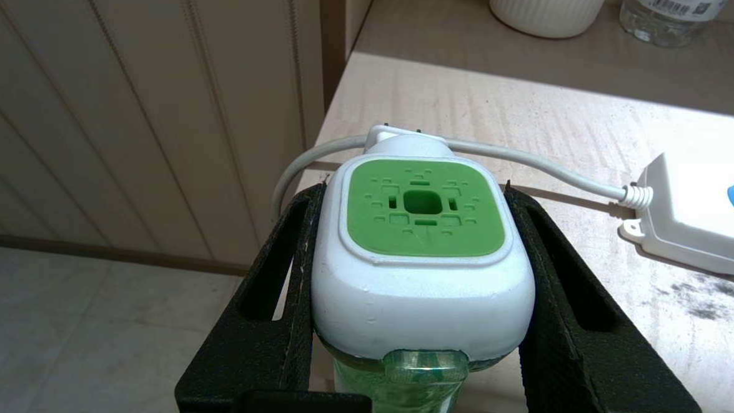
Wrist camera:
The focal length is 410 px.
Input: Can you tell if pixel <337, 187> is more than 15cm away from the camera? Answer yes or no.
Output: No.
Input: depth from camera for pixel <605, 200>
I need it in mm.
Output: 221mm.
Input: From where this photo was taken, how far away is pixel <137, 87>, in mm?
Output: 594mm.
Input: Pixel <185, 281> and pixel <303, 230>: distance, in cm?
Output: 99.1cm.
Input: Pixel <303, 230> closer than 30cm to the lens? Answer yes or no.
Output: Yes.
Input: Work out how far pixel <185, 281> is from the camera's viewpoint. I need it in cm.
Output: 98.8cm.
